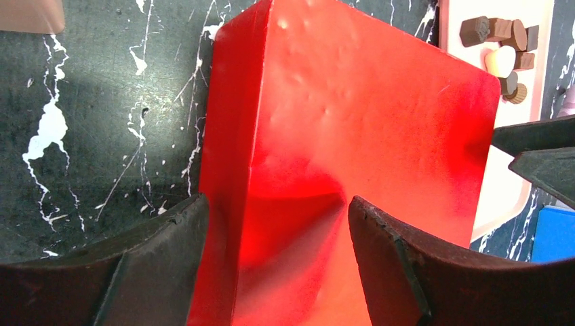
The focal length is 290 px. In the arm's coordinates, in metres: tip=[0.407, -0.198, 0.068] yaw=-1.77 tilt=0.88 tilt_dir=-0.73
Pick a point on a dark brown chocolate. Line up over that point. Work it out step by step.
Dark brown chocolate: at (474, 32)
Where the gripper would land: (277, 200)
Error right in the picture ≈ 0.235 m
Error up in the picture ≈ 0.125 m
Picture right, in the arm's axes = (cos(yaw), sin(yaw)) = (cos(-1.77), sin(-1.77)) = (-0.198, -0.980)
Picture up, in the arm's axes = (-sin(yaw), cos(yaw)) = (0.980, -0.198)
Move = error right * picture right + error up * picture up = 0.235 * (-0.198, -0.980) + 0.125 * (0.980, -0.198) = (0.076, -0.255) m
Goal = tip + move = (0.407, -0.198) + (0.076, -0.255) = (0.483, -0.453) m
Length of the move = sqrt(0.076^2 + (-0.255)^2) = 0.266 m
Lined up to begin with (within 0.02 m)? 0.266 >= 0.02, so no
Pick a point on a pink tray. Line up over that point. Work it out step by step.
Pink tray: at (506, 189)
Where the gripper would land: (277, 200)
Error right in the picture ≈ 0.389 m
Error up in the picture ≈ -0.051 m, after correcting for the viewing angle (in raw pixels, the point is above the landing spot)
Picture right, in the arm's axes = (cos(yaw), sin(yaw)) = (cos(-1.77), sin(-1.77)) = (-0.198, -0.980)
Picture up, in the arm's axes = (-sin(yaw), cos(yaw)) = (0.980, -0.198)
Move = error right * picture right + error up * picture up = 0.389 * (-0.198, -0.980) + (-0.051) * (0.980, -0.198) = (-0.127, -0.371) m
Goal = tip + move = (0.407, -0.198) + (-0.127, -0.371) = (0.280, -0.569) m
Length of the move = sqrt((-0.127)^2 + (-0.371)^2) = 0.392 m
Lined up to begin with (within 0.02 m)? 0.392 >= 0.02, so no
